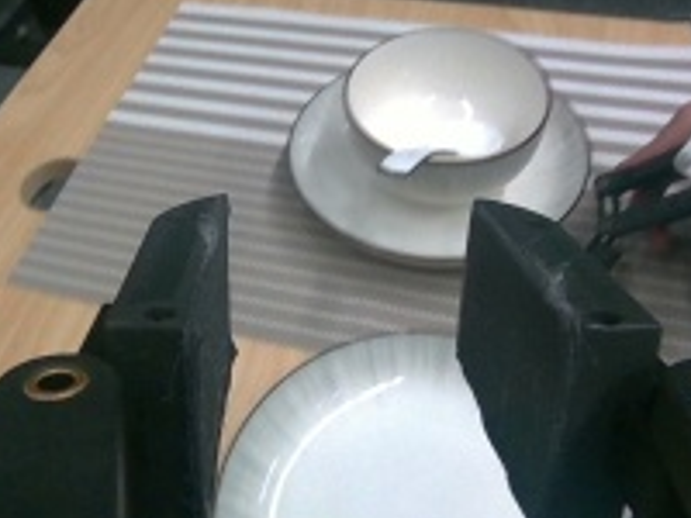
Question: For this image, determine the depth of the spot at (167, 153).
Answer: About 51.2 cm from the camera.

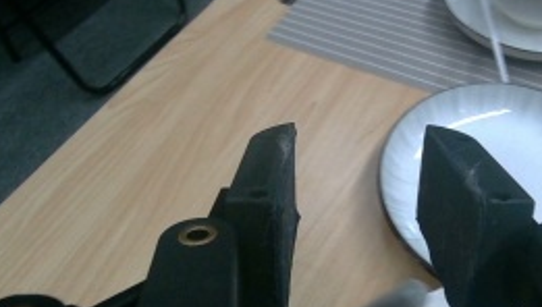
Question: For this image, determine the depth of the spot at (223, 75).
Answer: About 46.8 cm from the camera.

